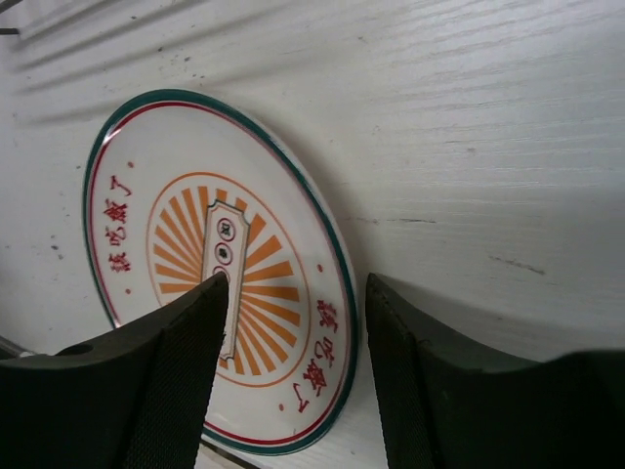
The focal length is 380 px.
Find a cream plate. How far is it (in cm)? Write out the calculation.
Pixel: (196, 194)
Edges: (107, 123), (341, 407)
Apparent size = √((341 − 107)² + (407 − 123)²) = 368 px
Physical size ≈ 17.2 cm
Distance from the camera = focal length × physical size / apparent size = 380 × 17.2 / 368 = 17.8 cm
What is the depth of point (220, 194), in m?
0.175
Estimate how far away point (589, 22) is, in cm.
9.3
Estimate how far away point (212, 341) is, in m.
0.123
